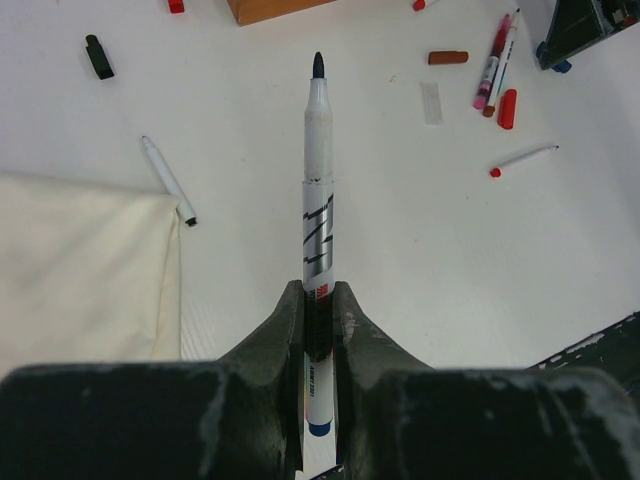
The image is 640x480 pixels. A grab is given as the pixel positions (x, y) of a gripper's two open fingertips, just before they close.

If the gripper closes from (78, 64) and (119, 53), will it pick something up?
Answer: Yes

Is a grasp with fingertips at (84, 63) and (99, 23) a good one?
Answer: No

